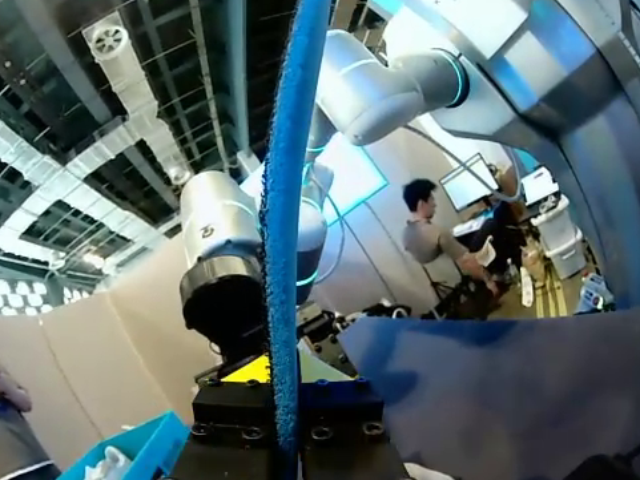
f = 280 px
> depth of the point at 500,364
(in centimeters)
31.1cm
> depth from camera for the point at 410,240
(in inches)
75.5in
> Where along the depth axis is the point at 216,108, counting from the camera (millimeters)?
5390mm
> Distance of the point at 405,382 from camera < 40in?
yes
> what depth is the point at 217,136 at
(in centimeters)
609.7cm
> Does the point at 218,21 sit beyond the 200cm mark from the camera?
yes
